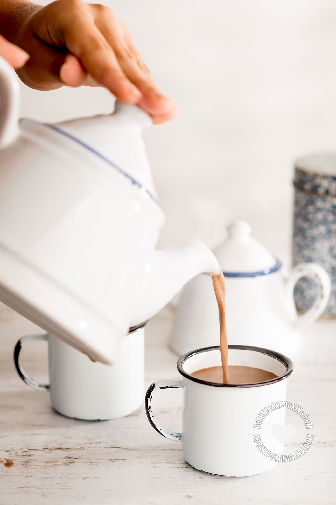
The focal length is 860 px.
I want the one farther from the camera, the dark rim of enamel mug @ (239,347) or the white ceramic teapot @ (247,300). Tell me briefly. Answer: The white ceramic teapot, it's more distant.
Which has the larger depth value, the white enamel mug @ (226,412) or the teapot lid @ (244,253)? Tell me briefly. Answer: I think the teapot lid.
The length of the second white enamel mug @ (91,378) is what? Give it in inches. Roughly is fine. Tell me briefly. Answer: I make the second white enamel mug @ (91,378) about 4 inches.
